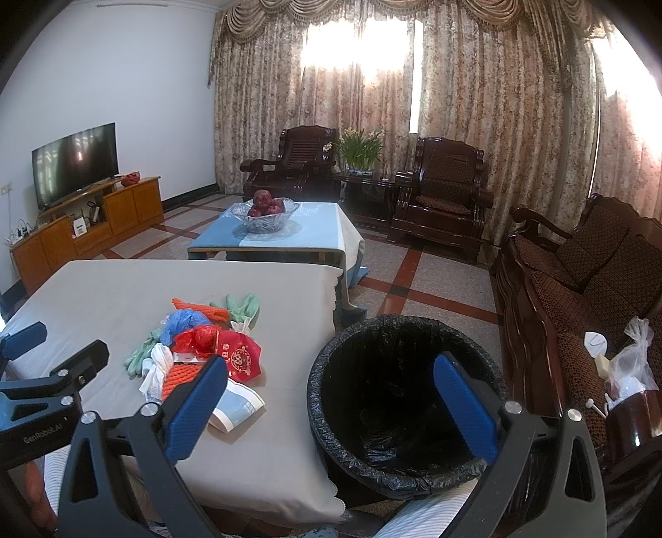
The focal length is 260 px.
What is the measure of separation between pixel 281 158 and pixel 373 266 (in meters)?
2.004

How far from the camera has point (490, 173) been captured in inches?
82.28

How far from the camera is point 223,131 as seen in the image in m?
3.210

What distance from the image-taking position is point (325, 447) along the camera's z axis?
275 mm

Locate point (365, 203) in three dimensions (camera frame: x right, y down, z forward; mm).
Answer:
(362, -842, 2622)

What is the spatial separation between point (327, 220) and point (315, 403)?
859mm

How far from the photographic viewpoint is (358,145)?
205.4cm

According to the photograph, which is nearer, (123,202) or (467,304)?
(467,304)

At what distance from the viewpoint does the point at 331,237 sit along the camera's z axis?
0.905m

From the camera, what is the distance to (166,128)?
8.154 feet

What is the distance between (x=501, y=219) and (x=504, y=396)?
262.2 cm

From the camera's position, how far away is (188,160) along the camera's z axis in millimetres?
3073

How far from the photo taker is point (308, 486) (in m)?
0.247

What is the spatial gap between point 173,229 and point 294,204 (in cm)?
216.4

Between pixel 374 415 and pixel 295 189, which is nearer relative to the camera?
pixel 374 415

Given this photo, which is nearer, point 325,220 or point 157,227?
point 325,220

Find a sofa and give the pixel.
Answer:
[588,290]

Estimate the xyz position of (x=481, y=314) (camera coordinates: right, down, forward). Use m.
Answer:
(0.908, 0.193, 1.346)
